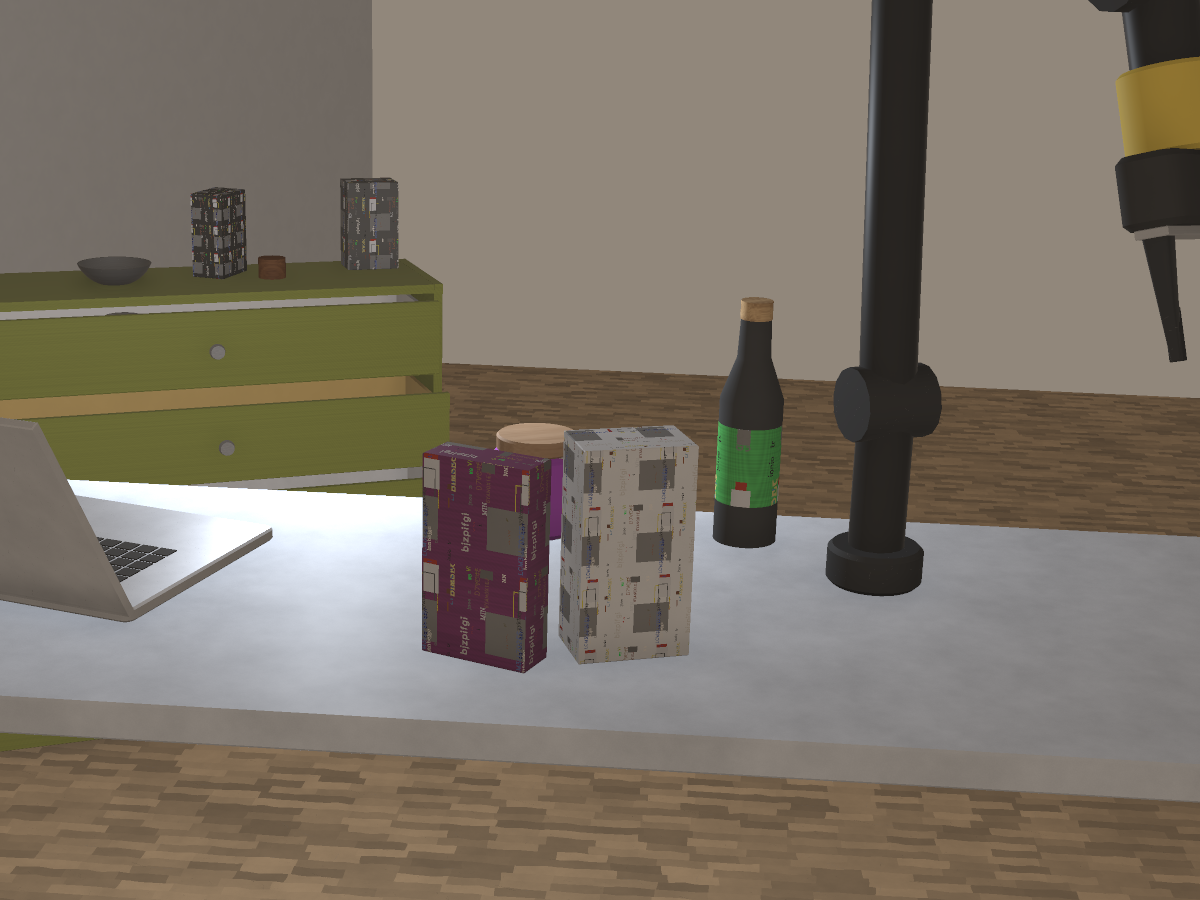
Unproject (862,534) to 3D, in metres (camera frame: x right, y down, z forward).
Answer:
(0.231, 0.074, 1.611)

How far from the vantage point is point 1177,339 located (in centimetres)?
116.4

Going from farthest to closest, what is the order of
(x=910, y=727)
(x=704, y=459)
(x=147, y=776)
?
(x=704, y=459), (x=147, y=776), (x=910, y=727)

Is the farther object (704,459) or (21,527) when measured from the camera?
(704,459)

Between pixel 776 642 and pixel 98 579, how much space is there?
1.799 ft

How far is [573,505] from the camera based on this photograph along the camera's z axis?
4.682 ft

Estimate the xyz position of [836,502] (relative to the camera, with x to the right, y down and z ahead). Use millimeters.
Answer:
(623, 138, 4812)

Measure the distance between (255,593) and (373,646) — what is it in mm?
158

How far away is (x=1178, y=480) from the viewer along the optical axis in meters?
5.107

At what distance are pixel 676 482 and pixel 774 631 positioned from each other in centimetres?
18.3

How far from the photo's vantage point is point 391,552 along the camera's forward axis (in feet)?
5.495

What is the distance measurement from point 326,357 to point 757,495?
1.727m

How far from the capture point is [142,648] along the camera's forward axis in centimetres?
144.1

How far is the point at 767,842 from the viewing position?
302.2cm

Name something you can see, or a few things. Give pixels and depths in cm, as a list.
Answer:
- box (485, 555): 140.5 cm

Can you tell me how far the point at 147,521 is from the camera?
1.700 meters

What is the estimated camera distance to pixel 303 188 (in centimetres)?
630.5

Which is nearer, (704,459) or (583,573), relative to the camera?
(583,573)
